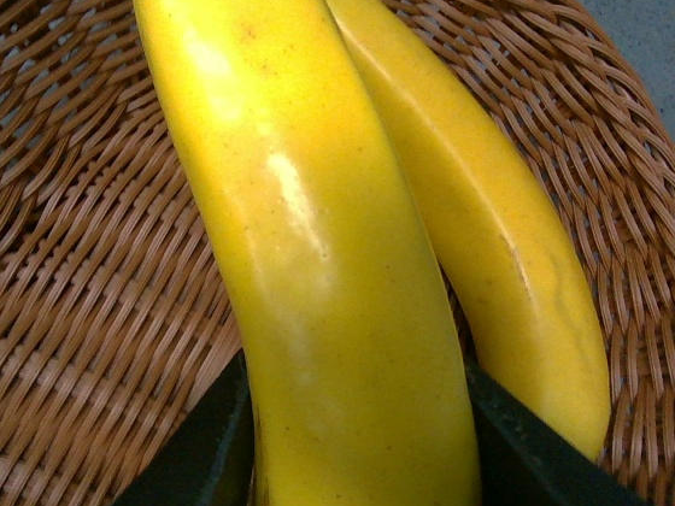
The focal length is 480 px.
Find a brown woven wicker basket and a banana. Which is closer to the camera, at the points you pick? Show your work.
Brown woven wicker basket: pixel (68, 321), depth ≈ 15.9 cm
Banana: pixel (328, 264), depth ≈ 6.9 cm
Compare the depths: 6.9 < 15.9
Closer: banana
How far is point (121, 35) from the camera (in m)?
0.160
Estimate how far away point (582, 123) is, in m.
0.171
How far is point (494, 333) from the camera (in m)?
0.145
